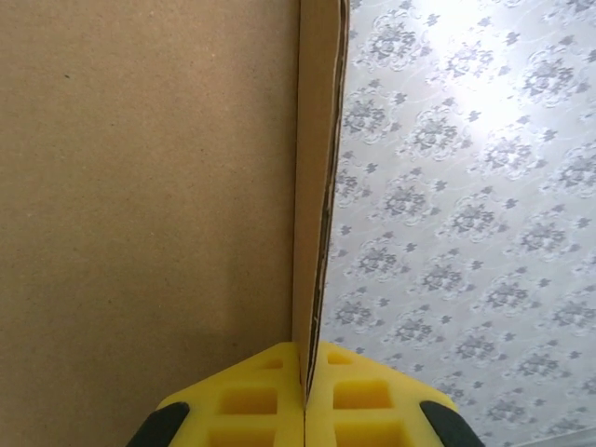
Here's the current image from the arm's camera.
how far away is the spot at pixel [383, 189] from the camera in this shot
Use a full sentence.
Looking through the camera, the spot at pixel [383, 189] is about 46.1 centimetres away.
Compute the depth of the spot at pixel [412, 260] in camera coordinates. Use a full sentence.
The estimated depth of the spot at pixel [412, 260] from the camera is 48.1 centimetres.
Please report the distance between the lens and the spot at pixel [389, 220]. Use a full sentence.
The distance between the camera and the spot at pixel [389, 220] comes out to 47.0 centimetres.
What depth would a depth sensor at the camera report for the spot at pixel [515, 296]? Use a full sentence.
The z-distance from the camera to the spot at pixel [515, 296] is 47.6 centimetres.
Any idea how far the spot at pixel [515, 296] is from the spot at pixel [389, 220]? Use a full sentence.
distance from the spot at pixel [515, 296] to the spot at pixel [389, 220] is roughly 19.6 centimetres
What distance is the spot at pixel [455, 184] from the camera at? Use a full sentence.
The depth of the spot at pixel [455, 184] is 44.8 centimetres.
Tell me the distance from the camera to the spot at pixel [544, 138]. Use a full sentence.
The depth of the spot at pixel [544, 138] is 41.9 centimetres.
